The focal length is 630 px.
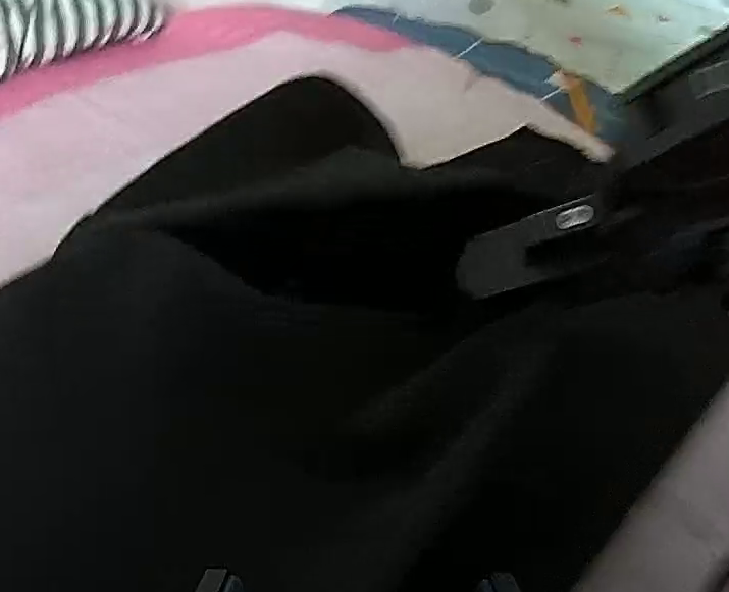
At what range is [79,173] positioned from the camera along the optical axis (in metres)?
0.323

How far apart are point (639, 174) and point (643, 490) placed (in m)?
0.135

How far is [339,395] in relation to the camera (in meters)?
0.171

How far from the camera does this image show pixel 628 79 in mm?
712

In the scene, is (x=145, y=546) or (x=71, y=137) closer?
(x=145, y=546)

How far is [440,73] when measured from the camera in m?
0.602

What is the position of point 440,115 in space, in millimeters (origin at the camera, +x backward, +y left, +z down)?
(-439, -54, -131)

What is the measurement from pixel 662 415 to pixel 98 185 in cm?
29.5

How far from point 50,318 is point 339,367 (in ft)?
0.275

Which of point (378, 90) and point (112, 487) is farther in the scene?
point (378, 90)

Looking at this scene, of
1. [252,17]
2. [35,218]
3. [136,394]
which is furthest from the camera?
[252,17]

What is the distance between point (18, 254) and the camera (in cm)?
26.5

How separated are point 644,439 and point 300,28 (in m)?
0.497

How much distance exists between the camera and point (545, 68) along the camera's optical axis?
0.666 m

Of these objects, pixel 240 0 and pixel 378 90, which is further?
pixel 240 0

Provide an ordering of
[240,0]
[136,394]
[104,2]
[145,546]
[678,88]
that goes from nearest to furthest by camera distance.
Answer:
[678,88], [145,546], [136,394], [104,2], [240,0]

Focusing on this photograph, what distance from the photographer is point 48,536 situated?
12.8cm

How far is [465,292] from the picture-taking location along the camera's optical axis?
186 mm

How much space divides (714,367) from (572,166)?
171 mm

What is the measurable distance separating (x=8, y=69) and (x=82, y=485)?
1.355 feet

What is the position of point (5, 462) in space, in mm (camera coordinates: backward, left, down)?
(-137, 91, 38)

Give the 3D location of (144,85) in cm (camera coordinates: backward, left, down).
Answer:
(-42.4, 15.7, -16.0)

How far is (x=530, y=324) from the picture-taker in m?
0.181
